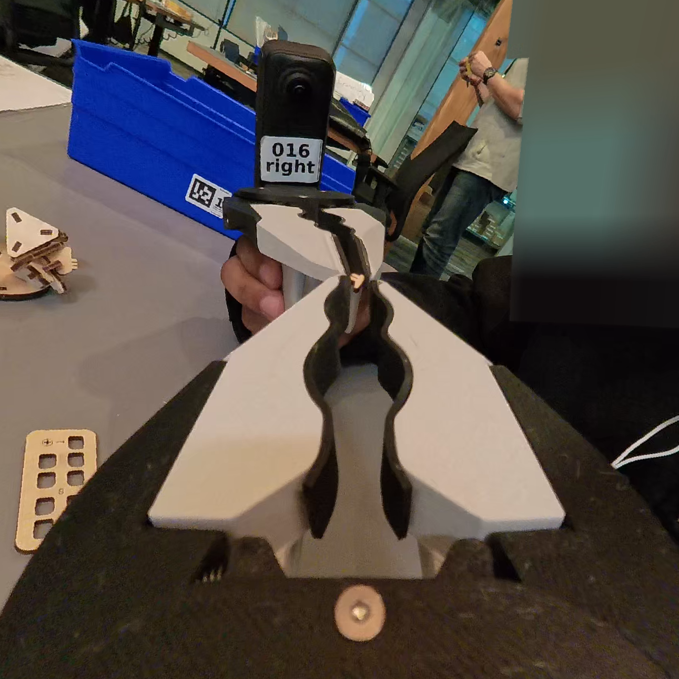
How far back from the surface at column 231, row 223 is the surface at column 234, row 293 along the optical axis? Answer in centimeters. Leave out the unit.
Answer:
3.7
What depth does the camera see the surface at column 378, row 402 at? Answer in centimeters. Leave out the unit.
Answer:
34.6
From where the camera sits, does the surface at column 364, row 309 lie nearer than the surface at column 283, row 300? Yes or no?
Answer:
Yes.
